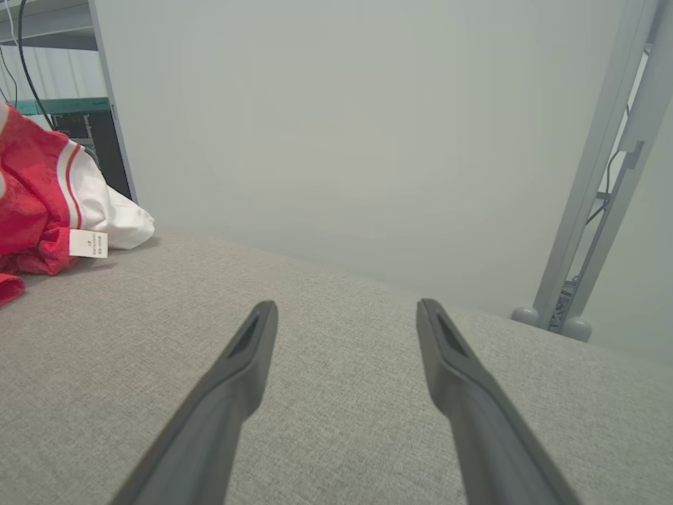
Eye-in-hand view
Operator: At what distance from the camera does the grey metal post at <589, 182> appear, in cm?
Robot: 44.5 cm
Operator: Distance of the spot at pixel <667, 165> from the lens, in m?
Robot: 0.402 m
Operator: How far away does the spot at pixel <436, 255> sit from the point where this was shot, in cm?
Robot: 57.1 cm
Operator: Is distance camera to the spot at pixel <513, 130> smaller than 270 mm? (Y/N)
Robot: N
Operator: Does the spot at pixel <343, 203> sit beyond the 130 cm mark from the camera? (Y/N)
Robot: N
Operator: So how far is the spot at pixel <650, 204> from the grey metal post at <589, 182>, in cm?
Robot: 7.6 cm
